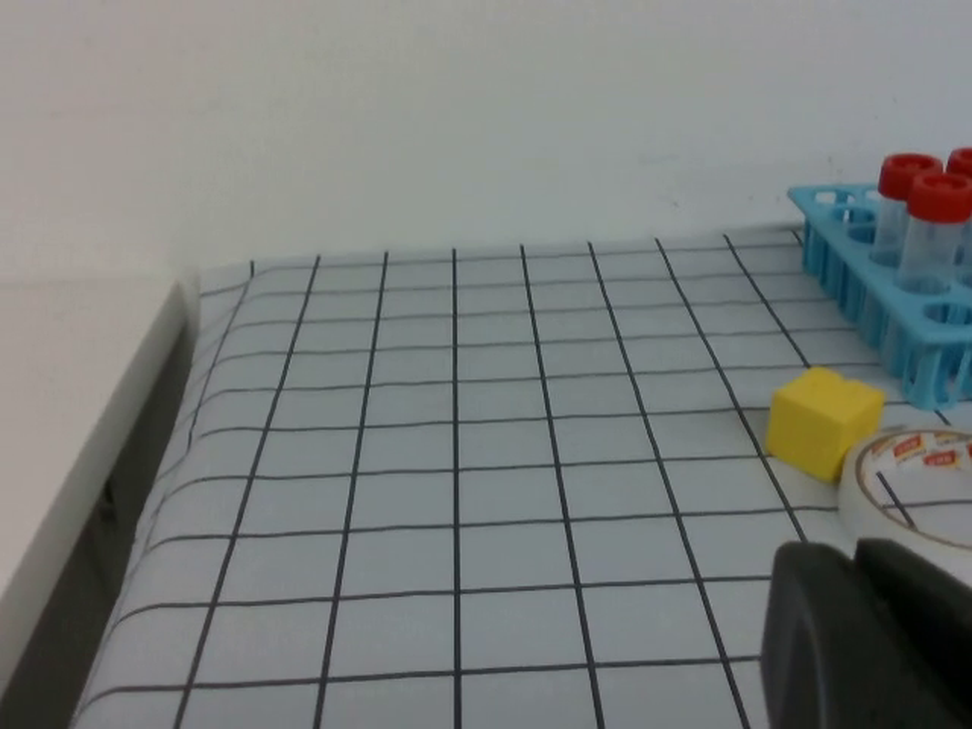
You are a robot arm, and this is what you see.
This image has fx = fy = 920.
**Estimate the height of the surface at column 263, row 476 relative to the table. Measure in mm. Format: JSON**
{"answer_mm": 0}

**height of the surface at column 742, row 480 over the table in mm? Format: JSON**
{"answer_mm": 0}

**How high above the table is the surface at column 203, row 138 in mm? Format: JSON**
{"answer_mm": 88}

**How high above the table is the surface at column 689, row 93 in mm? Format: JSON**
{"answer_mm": 98}

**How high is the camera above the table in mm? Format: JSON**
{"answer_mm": 257}

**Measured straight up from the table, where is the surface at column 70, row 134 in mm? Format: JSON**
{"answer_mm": 95}

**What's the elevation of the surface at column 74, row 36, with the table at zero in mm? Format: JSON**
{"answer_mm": 154}

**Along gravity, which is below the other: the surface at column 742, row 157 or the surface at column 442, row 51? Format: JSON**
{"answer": "surface at column 742, row 157"}

